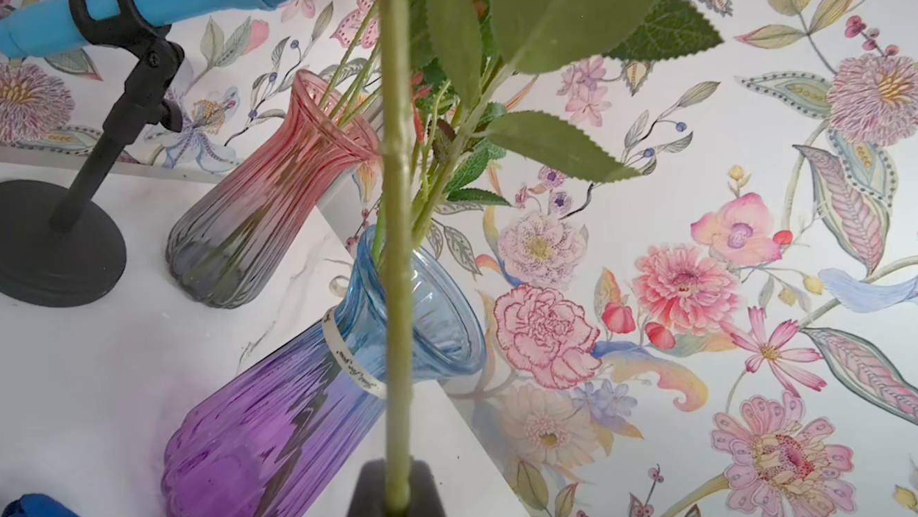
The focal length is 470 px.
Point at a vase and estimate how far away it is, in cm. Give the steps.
Location: (231, 238)
Endpoints: (184, 291), (331, 121)
Span in the image = sqrt((331 - 184)^2 + (291 - 121)^2) = 225 px
Real span ≈ 20.8 cm
Distance from the camera = focal length * real span / span in the image = 470 * 20.8 / 225 = 43.4 cm
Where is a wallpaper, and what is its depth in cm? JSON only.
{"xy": [773, 321], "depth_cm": 57.8}
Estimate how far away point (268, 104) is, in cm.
61.2
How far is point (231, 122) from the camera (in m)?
0.596
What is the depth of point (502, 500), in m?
0.608
